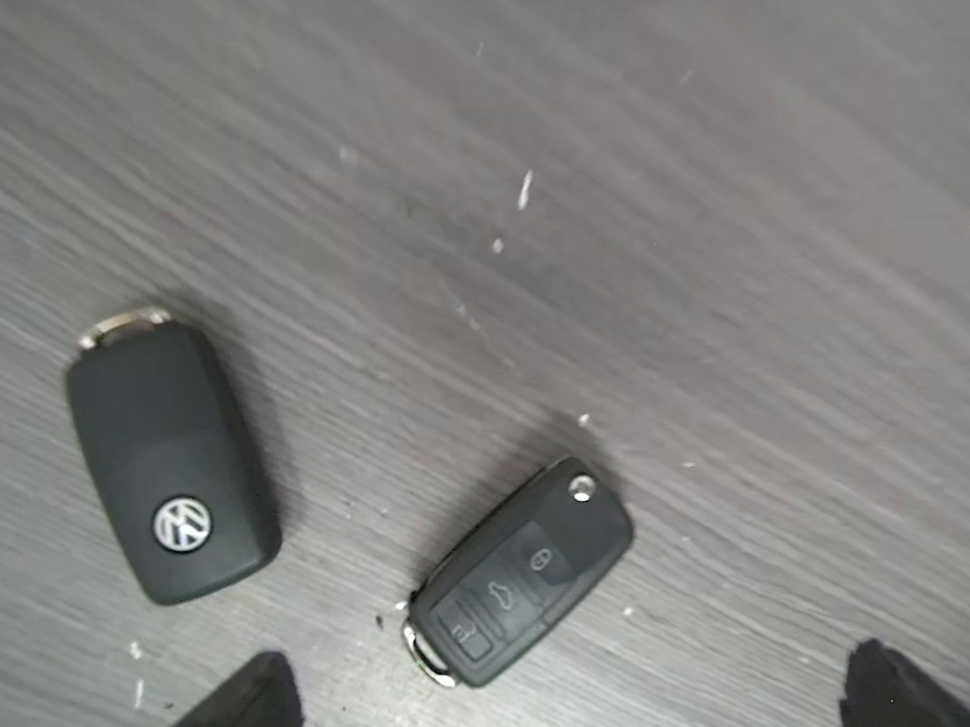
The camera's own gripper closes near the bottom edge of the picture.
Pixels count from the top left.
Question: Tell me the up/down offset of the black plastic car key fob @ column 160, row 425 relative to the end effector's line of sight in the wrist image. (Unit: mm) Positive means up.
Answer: +9

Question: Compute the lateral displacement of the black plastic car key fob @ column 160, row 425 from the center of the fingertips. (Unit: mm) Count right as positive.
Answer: -98

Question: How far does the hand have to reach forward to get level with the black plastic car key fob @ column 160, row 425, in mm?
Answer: 58

